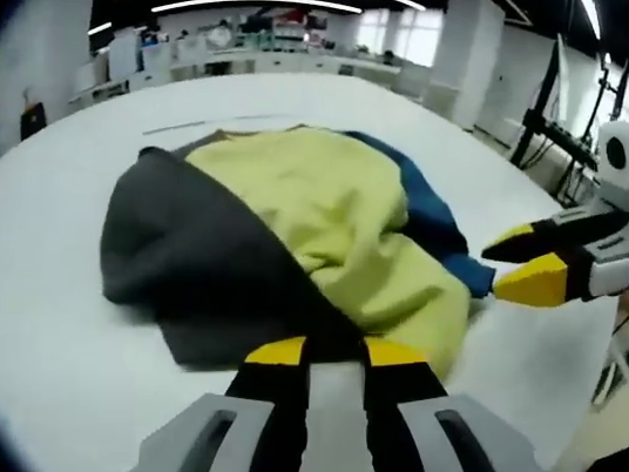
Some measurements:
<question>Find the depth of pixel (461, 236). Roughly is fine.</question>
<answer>In this image, the depth of pixel (461, 236) is roughly 15 centimetres.</answer>
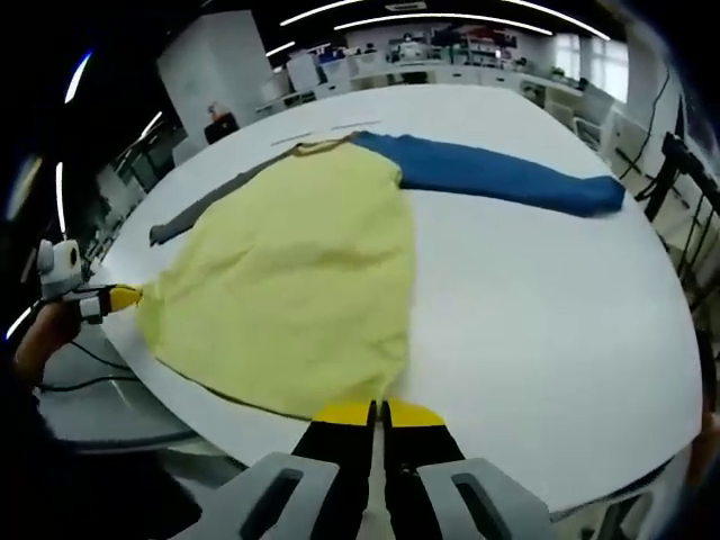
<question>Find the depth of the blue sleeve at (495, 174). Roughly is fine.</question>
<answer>In this image, the depth of the blue sleeve at (495, 174) is roughly 22 centimetres.</answer>
